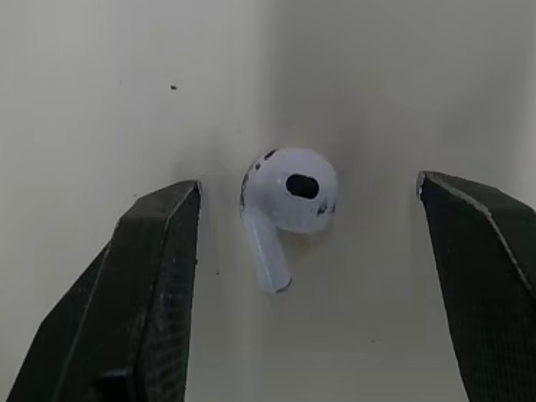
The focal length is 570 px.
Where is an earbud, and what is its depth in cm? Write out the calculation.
Location: (291, 182)
Opposite edges: (252, 252), (315, 154)
Apparent size = sqrt((315 - 252)^2 + (252 - 154)^2) = 117 px
True size ≈ 2.2 cm
Depth = focal length * true size / apparent size = 570 * 2.2 / 117 = 10.7 cm
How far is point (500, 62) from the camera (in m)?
0.102
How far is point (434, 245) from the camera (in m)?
0.105
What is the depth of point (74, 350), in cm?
6.4
